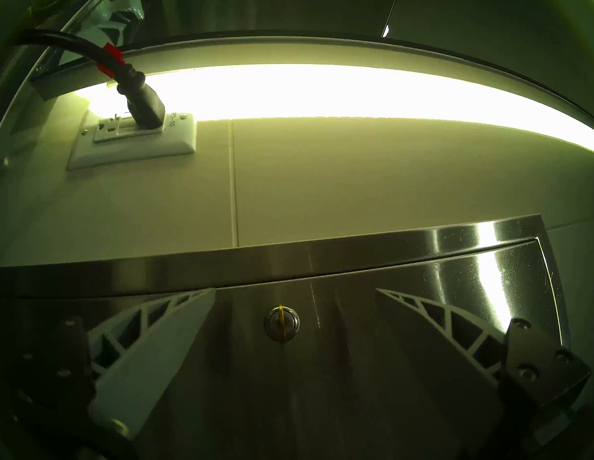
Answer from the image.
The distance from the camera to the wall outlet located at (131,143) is 0.18 m.
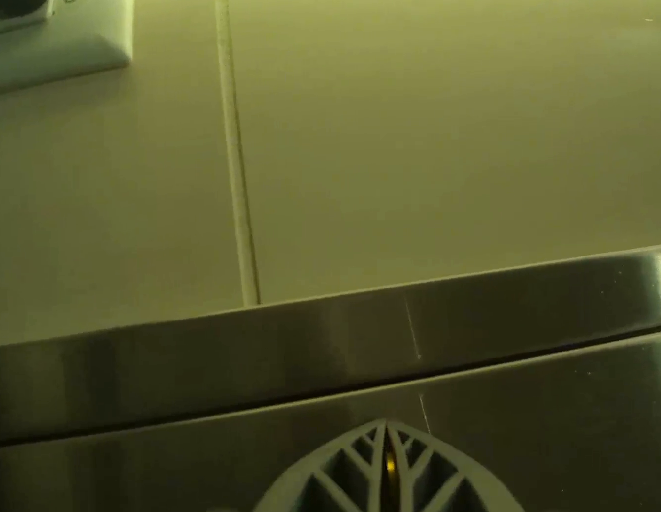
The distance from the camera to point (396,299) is 0.13 m.
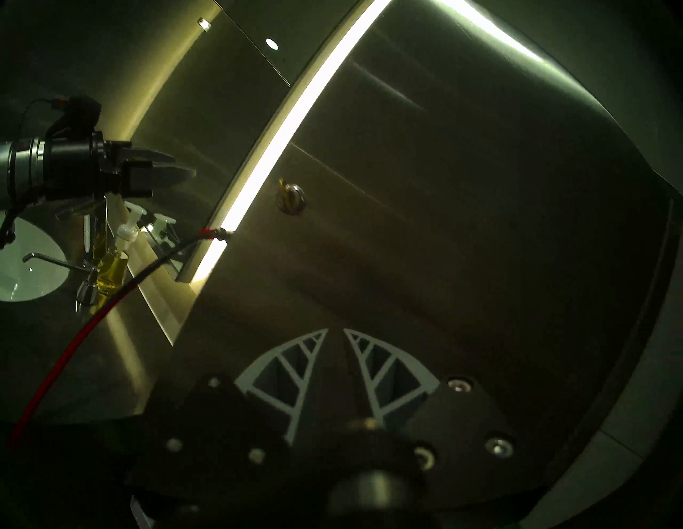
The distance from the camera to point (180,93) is 0.74 m.
